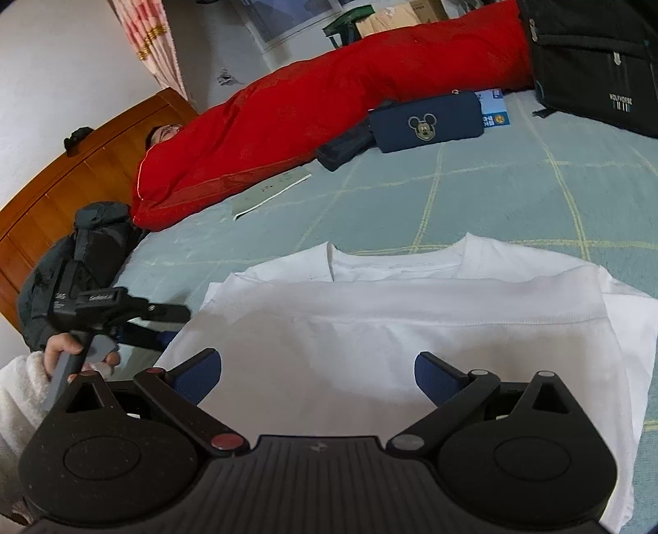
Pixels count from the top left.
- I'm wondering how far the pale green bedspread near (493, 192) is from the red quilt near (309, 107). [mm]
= 534
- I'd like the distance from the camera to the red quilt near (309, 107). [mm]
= 648
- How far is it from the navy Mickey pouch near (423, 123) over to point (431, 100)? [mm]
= 43
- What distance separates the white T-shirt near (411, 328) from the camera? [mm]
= 181
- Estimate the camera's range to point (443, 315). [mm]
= 175
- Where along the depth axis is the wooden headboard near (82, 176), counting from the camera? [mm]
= 1009
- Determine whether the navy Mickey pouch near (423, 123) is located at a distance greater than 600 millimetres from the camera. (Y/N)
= N
